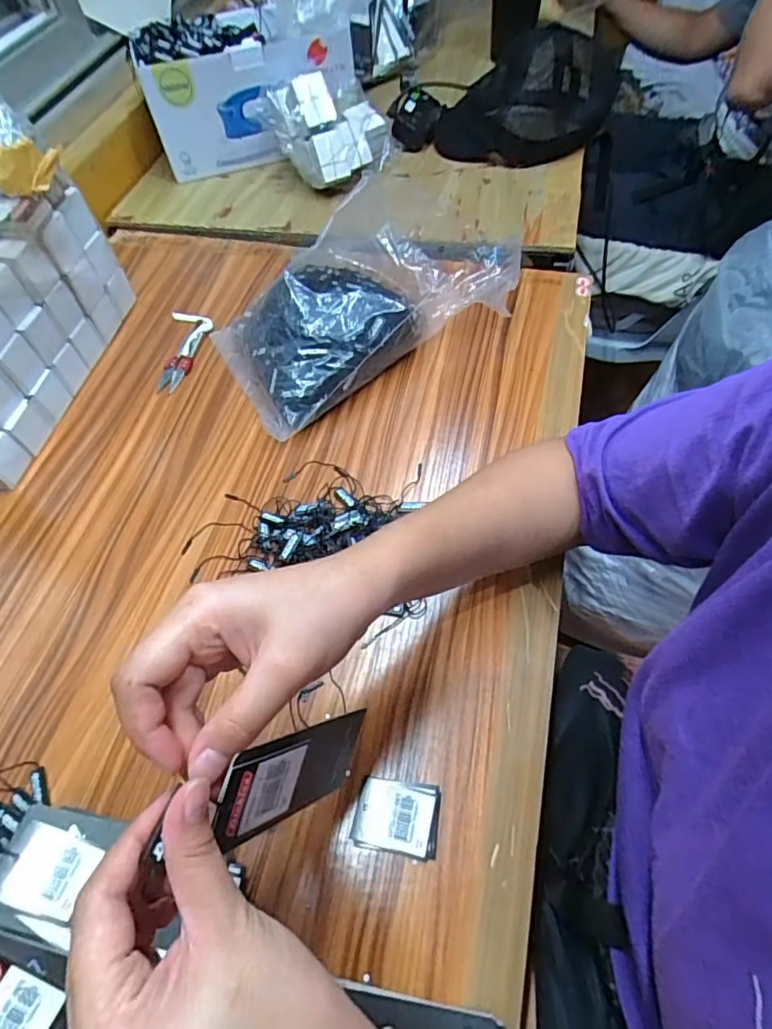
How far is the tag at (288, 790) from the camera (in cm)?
25.2
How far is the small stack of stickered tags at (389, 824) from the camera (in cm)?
34.7
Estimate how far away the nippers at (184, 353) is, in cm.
58.3
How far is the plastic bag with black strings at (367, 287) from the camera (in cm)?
54.7
